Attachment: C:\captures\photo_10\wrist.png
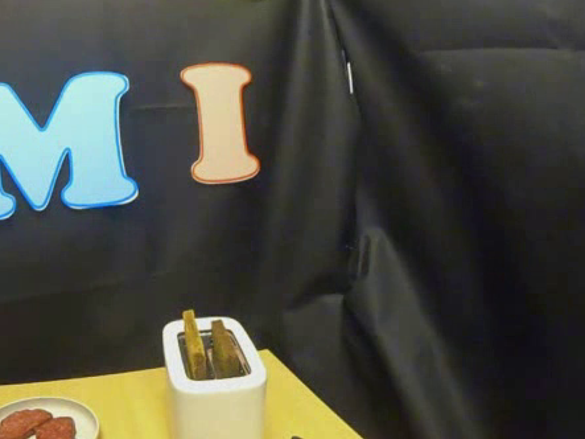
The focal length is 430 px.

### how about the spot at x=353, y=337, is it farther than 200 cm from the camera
No

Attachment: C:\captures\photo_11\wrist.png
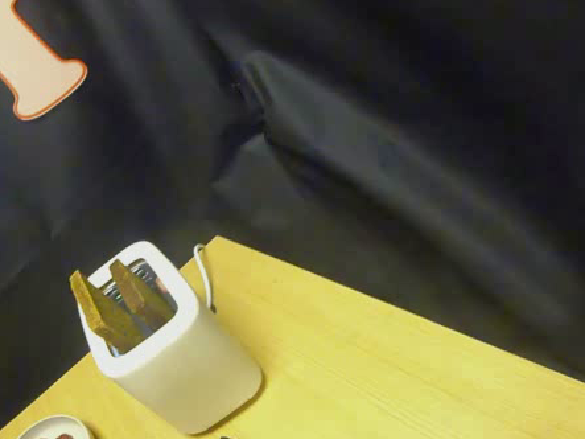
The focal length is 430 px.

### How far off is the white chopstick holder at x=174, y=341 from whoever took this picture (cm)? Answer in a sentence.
The white chopstick holder at x=174, y=341 is at a depth of 35.5 cm.

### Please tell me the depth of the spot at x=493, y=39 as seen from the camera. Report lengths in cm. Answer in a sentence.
The camera is separated from the spot at x=493, y=39 by 53.8 cm.

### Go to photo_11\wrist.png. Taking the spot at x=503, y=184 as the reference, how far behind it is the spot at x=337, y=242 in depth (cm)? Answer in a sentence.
Subtracting the depth of the spot at x=503, y=184 from that of the spot at x=337, y=242 gives 23.3 cm.

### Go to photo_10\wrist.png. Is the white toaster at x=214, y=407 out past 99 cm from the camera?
No

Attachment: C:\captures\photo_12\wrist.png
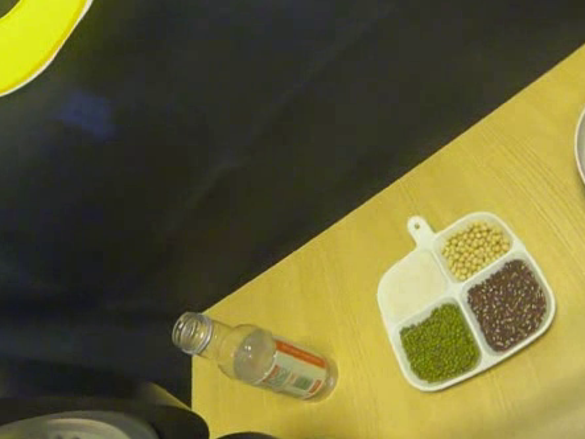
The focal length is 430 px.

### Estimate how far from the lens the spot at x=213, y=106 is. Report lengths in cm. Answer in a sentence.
The distance between the lens and the spot at x=213, y=106 is 47.1 cm.

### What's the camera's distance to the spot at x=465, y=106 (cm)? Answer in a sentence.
The z-distance from the camera to the spot at x=465, y=106 is 51.1 cm.

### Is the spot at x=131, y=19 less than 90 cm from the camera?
Yes

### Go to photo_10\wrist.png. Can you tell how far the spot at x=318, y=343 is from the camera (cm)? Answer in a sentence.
Measured from the camera, the spot at x=318, y=343 is 100.1 cm away.

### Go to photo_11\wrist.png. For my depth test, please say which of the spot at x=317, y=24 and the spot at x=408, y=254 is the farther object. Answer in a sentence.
Checking the spot at x=317, y=24 against the spot at x=408, y=254, the farther from the camera turns out to be the spot at x=408, y=254.

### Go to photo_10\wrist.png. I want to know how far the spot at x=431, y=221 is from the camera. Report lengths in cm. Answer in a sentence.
By my estimate, the spot at x=431, y=221 is 93.5 cm from the camera.

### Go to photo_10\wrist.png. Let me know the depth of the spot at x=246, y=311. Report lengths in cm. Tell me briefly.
The depth at the spot at x=246, y=311 is 97.3 cm.

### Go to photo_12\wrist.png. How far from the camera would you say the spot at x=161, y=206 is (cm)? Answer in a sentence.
The camera is separated from the spot at x=161, y=206 by 54.3 cm.

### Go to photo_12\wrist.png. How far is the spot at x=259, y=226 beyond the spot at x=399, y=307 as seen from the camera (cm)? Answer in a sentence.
Seen from the camera, the spot at x=259, y=226 lies further off than the spot at x=399, y=307 by about 16.9 cm.

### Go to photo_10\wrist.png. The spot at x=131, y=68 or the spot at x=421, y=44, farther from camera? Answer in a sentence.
Comparing the spot at x=421, y=44 and the spot at x=131, y=68, the more distant object is the spot at x=421, y=44.

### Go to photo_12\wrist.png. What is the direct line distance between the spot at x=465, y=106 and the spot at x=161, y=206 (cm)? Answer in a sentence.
A straight line from the spot at x=465, y=106 to the spot at x=161, y=206 would be 43.3 cm long.

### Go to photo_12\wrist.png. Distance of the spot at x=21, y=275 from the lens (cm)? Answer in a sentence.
Seen from the camera, the spot at x=21, y=275 lies at a depth of 55.6 cm.

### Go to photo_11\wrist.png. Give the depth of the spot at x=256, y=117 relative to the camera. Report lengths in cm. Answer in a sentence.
The distance between the lens and the spot at x=256, y=117 is 87.1 cm.

